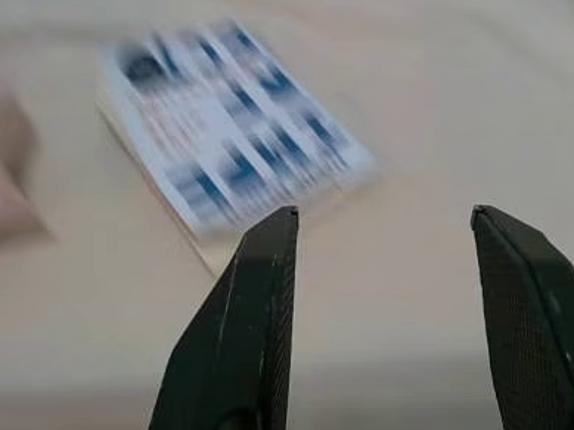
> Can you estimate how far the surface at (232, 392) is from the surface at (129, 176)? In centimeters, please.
42.5
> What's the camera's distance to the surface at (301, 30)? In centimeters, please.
53.3
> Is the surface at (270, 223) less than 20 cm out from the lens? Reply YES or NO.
YES
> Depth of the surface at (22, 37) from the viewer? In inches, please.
22.5
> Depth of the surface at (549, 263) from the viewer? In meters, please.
0.082
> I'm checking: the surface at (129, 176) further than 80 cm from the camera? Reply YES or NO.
NO
